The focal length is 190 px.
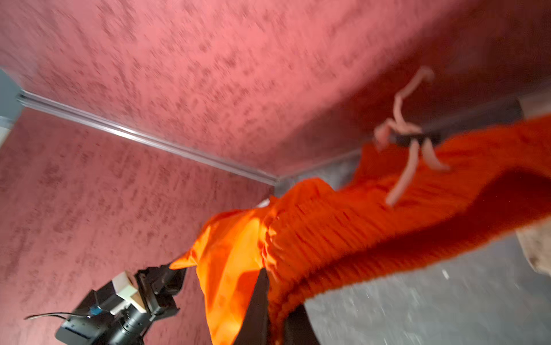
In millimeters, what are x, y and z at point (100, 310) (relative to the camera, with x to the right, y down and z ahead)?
(-273, 210, 306)

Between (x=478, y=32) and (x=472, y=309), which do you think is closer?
(x=478, y=32)

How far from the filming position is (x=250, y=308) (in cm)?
6.5

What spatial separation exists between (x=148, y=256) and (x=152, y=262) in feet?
0.09

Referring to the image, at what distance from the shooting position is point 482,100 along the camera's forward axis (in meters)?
0.37

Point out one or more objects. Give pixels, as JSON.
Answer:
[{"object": "pale drawstring", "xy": [401, 125]}]

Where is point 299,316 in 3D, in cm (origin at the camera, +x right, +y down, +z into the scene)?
(0.9, 4.5, 6.3)

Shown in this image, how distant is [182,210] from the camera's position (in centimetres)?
80.0

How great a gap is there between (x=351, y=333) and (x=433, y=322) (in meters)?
0.19

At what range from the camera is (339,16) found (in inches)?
10.91

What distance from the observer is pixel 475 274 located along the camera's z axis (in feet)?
1.05

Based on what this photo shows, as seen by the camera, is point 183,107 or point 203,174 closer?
point 183,107

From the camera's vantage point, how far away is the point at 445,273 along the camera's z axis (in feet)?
1.16

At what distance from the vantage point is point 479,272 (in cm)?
31.7

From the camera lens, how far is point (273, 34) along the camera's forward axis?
31.4cm

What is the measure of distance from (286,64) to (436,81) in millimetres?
276

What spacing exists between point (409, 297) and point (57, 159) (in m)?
1.05
